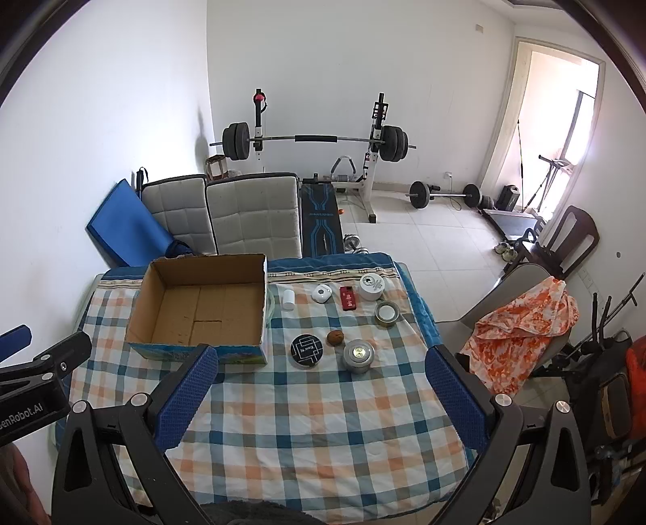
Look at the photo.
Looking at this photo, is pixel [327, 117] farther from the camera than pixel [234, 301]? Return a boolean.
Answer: True
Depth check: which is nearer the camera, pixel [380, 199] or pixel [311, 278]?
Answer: Pixel [311, 278]
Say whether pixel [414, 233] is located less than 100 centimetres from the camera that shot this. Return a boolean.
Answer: False
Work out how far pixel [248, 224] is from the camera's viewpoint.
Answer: 105.2 centimetres
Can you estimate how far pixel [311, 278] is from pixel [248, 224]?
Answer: 50.7 centimetres
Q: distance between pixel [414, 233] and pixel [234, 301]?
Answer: 186.1 centimetres
